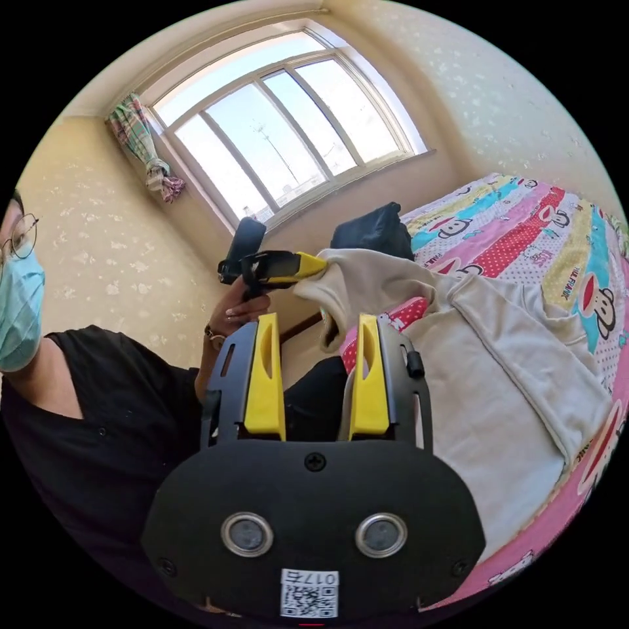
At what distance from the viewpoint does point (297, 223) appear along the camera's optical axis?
3.877 ft

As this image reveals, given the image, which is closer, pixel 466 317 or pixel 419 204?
pixel 466 317

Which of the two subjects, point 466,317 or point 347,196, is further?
point 347,196

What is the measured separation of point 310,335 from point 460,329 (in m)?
1.36

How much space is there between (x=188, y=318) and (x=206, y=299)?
0.25m

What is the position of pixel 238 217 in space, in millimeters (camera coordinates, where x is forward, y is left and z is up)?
(1199, 568, 781)

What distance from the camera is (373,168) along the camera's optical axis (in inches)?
40.14

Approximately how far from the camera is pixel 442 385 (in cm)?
24.8

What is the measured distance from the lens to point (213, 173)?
3.285 ft

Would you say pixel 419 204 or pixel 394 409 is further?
pixel 419 204

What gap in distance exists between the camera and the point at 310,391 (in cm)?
40.3

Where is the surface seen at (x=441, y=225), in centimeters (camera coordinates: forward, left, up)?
(59.7, -53.6, 39.9)

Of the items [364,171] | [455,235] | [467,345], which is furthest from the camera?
[364,171]

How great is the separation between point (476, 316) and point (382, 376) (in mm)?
372

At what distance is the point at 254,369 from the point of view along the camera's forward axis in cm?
7.9

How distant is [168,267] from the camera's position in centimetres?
82.9

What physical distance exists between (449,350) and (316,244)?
117.5 cm

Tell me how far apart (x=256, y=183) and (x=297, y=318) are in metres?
1.16

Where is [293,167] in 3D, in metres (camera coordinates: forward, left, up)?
(1.092, 0.144, 1.144)

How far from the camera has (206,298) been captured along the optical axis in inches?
41.66

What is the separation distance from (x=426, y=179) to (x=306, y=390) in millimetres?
1639

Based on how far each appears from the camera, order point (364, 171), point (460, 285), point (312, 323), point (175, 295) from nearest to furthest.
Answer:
point (460, 285) < point (175, 295) < point (364, 171) < point (312, 323)

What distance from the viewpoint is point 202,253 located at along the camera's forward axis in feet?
3.84
